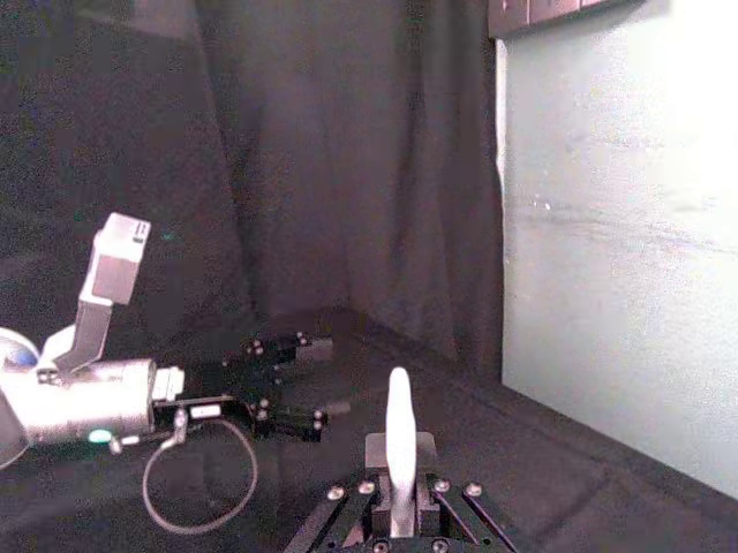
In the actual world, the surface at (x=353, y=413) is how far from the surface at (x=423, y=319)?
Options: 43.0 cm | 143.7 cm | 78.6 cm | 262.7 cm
43.0 cm
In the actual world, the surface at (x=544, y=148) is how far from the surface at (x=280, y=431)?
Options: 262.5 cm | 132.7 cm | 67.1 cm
67.1 cm
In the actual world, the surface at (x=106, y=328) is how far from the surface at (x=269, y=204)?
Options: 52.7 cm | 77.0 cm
52.7 cm
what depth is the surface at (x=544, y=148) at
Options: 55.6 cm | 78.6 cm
78.6 cm
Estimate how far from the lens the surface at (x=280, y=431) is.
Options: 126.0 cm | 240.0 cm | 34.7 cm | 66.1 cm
34.7 cm
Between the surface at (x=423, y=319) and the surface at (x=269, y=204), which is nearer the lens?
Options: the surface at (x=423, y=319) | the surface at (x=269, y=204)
the surface at (x=269, y=204)
